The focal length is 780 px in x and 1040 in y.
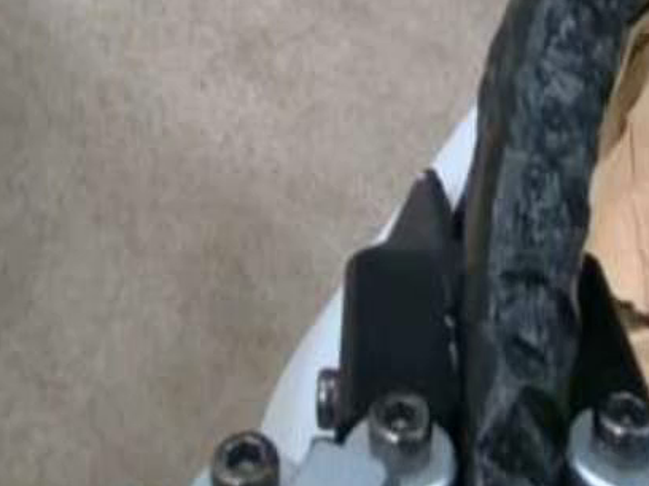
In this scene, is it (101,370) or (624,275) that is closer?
(624,275)

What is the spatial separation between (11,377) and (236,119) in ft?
1.038

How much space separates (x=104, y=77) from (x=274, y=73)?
0.626 ft

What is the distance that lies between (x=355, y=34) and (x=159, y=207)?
37.1 cm

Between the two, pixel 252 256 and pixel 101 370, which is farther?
pixel 252 256

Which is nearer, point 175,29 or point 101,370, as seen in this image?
point 101,370

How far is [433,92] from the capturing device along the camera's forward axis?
0.982m

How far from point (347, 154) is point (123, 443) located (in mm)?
368

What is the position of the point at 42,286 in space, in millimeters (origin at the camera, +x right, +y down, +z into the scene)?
(-215, 25, 615)

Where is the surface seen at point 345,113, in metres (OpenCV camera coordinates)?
(0.026, -0.111, 0.883)

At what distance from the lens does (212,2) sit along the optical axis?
2.903 feet

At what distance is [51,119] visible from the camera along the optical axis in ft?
2.304

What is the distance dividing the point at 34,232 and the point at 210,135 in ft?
0.640

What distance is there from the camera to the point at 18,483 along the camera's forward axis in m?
0.533

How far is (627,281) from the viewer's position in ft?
0.554

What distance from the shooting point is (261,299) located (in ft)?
2.286

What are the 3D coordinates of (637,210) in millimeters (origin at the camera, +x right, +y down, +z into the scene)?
(71, -6, 169)

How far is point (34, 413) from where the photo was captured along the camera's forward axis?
0.562 metres

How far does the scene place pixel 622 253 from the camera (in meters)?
0.170

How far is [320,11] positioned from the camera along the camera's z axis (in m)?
0.965

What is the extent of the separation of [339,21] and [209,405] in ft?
1.574

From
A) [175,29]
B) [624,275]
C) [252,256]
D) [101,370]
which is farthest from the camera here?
[175,29]

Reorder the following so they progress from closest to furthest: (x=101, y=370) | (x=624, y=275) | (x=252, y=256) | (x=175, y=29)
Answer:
(x=624, y=275) < (x=101, y=370) < (x=252, y=256) < (x=175, y=29)
